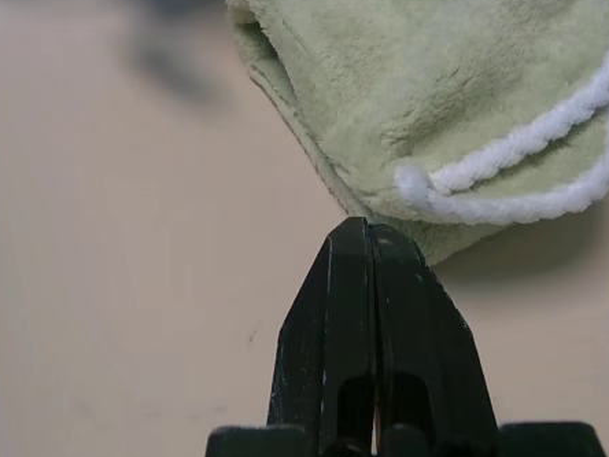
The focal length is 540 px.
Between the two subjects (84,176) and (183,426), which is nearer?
(183,426)

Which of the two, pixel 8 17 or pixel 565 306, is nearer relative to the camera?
pixel 565 306

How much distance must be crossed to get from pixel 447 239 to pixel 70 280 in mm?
131

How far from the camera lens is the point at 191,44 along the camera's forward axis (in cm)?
26.0

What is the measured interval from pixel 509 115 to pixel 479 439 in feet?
0.459

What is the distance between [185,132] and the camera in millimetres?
227

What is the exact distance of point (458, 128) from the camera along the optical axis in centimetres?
18.1

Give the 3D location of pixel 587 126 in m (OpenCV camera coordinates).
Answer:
(0.096, -0.034, 0.180)

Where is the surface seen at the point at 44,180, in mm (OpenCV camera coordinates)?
(-102, -19, 210)

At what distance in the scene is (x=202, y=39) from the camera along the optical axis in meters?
0.263

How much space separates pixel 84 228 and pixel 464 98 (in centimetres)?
14.3

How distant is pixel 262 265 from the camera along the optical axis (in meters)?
0.193

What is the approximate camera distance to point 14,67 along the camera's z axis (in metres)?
0.246

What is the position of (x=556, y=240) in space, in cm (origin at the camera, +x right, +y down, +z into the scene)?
(9.5, 0.5, 20.2)

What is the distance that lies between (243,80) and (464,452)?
0.685 ft

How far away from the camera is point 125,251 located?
19.4cm

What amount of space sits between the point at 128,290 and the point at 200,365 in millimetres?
38

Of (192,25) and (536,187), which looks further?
(192,25)

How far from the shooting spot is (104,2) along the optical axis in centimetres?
27.7

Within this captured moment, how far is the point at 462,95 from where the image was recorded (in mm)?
180

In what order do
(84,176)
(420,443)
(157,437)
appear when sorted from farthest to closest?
1. (84,176)
2. (157,437)
3. (420,443)

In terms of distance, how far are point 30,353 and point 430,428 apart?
5.69 inches

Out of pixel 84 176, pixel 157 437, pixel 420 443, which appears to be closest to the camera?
pixel 420 443
